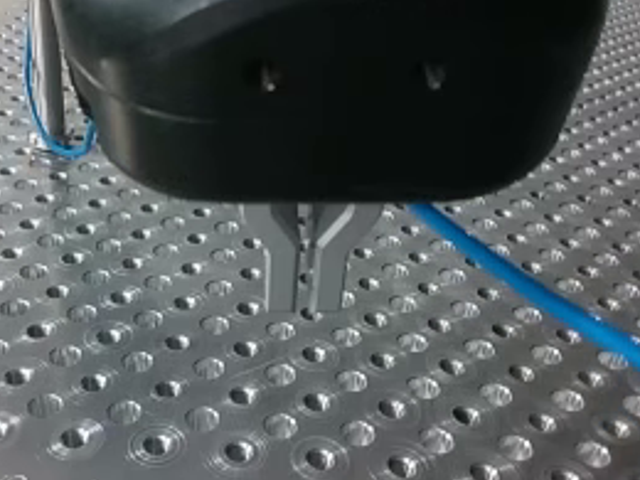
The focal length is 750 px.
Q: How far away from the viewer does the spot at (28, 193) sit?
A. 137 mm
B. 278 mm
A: B
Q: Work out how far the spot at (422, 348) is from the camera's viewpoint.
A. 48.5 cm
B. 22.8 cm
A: B
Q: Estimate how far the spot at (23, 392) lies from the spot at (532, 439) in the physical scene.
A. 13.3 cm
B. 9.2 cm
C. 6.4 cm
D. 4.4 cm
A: A
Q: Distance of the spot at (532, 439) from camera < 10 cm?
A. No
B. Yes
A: A
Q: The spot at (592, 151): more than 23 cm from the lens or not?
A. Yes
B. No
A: A
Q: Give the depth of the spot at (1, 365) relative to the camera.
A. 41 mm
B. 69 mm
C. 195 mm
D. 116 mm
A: C
